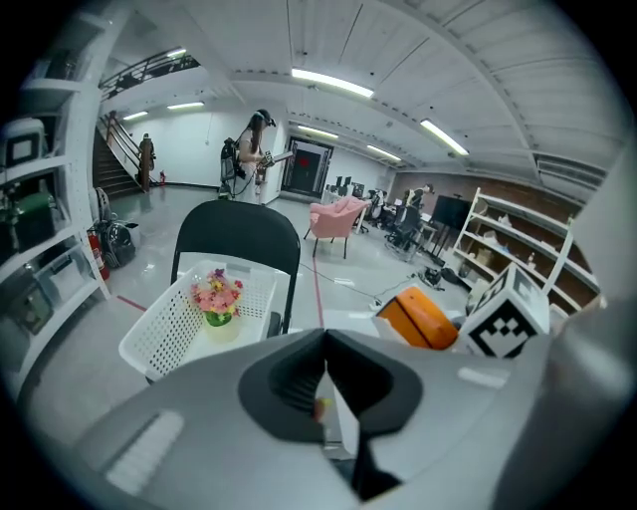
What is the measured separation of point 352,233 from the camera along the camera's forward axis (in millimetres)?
3540

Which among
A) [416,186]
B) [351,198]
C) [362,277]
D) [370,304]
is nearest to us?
[370,304]

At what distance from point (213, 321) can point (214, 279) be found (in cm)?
12.4

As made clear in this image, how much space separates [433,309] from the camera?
177 millimetres

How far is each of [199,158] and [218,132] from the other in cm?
85.3

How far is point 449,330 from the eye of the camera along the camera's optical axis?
0.152 m

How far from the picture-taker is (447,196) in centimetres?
307.8

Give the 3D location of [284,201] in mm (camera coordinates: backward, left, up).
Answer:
(-4986, 1364, 1885)

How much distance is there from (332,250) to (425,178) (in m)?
4.533

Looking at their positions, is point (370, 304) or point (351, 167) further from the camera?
point (351, 167)

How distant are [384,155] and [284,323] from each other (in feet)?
20.643

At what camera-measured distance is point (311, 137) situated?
460.4 cm

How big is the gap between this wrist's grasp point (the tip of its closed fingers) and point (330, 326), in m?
0.482

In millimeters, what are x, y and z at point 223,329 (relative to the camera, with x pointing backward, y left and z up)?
(-368, 293, -217)

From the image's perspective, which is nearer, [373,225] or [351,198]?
[351,198]

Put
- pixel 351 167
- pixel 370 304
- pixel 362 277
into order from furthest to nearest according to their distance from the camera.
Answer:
pixel 351 167 → pixel 362 277 → pixel 370 304

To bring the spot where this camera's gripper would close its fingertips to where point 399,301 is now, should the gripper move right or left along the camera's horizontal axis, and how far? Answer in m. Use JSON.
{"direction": "right", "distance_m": 0.098}

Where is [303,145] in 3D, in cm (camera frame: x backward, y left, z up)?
(-502.8, 78.1, 424.6)

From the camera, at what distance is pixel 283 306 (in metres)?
1.127

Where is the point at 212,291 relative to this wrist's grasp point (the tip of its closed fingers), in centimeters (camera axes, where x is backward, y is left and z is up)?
(-22.6, 29.8, -4.0)

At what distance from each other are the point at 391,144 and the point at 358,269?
4.567 m

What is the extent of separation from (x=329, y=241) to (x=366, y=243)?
36.22 inches

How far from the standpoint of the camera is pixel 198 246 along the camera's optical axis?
420 millimetres

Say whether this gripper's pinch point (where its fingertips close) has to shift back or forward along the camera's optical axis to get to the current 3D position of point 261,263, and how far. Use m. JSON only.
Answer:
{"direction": "forward", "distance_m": 0.356}

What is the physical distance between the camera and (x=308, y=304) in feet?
3.977

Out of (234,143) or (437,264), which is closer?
(234,143)

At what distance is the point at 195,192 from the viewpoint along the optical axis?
2984 mm
